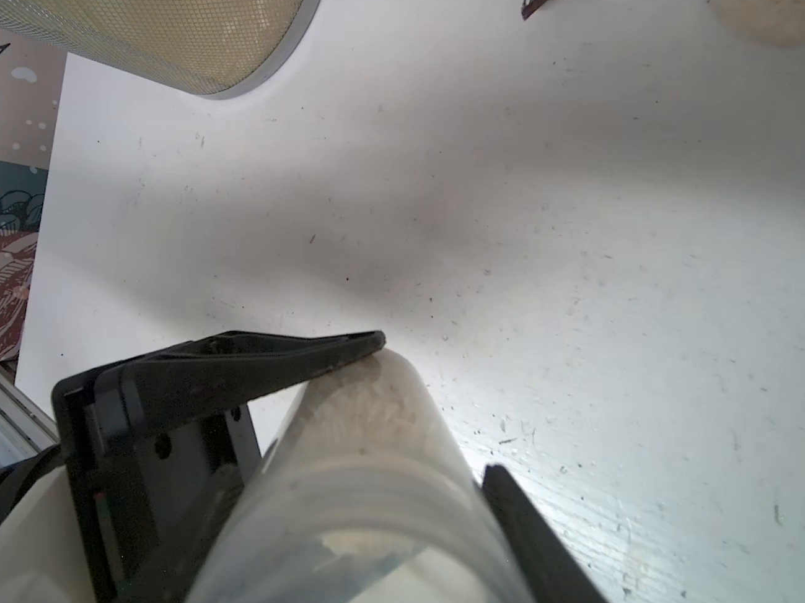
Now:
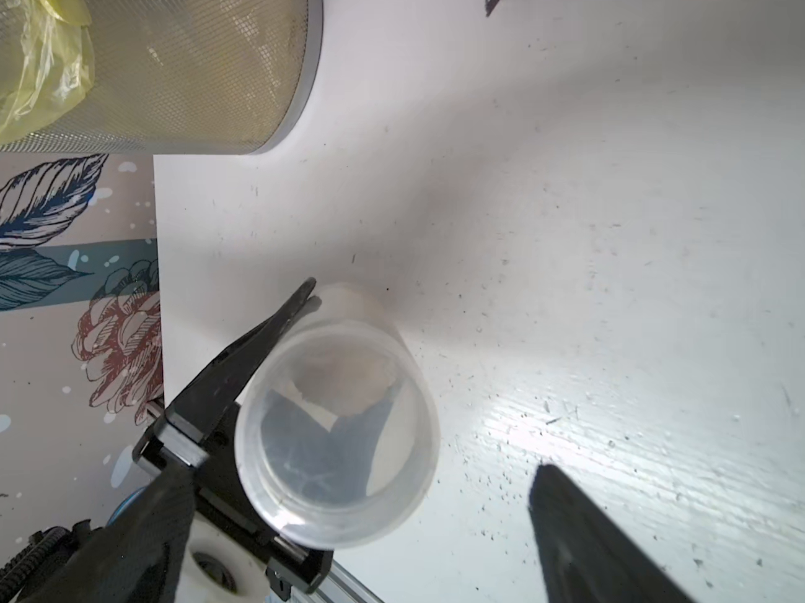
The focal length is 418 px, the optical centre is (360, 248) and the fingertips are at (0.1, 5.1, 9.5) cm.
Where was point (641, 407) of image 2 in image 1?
[599, 436]
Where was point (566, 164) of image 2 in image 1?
[569, 188]
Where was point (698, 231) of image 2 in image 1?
[685, 276]
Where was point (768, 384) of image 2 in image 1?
[721, 428]
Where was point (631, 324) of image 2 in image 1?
[605, 354]
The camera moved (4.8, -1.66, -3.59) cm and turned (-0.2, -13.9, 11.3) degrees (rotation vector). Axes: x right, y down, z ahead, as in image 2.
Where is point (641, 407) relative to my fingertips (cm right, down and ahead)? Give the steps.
Same point in image 1: (599, 436)
Lens distortion: small
Corrected for the turn = (599, 436) rotated by (0.2, 13.9, -11.3) degrees = (801, 402)
Disparity in x = 801 − 641 = 160 px
Pixels from centre = 801 − 360 = 441 px
Depth = (focal length × move right − pixels from centre × move ahead) ÷ disparity = (418 × 4.8 − 441 × (-3.59)) ÷ 160 = (2006.4 − (-1583.19)) ÷ 160 = 3589.59 ÷ 160 = 22.4 cm
Right of the camera ≈ 15.1 cm
Down from the camera ≈ 7.9 cm
From the fingertips = (right, down, depth) − fingertips = (15.1, 7.9, 22.4) − (0.1, 5.1, 9.5) = (15.0, 2.8, 12.9) cm
Would closing now pinch that exact spot? no
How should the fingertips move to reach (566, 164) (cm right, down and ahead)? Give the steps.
Same point in image 1: (569, 188)
Lens distortion: small
Corrected for the turn = (569, 188) rotated by (0.2, 13.9, -11.3) degrees = (696, 118)
Disparity in x = 696 − 566 = 130 px
Pixels from centre = 696 − 360 = 336 px
Depth = (focal length × move right − pixels from centre × move ahead) ÷ disparity = (418 × 4.8 − 336 × (-3.59)) ÷ 130 = (2006.4 − (-1206.24)) ÷ 130 = 3212.64 ÷ 130 = 24.7 cm
Right of the camera ≈ 12.2 cm
Down from the camera ≈ -4.7 cm
From the fingertips = (right, down, depth) − fingertips = (12.2, -4.7, 24.7) − (0.1, 5.1, 9.5) = (12.1, -9.8, 15.2) cm
Would closing now pinch that exact spot? no
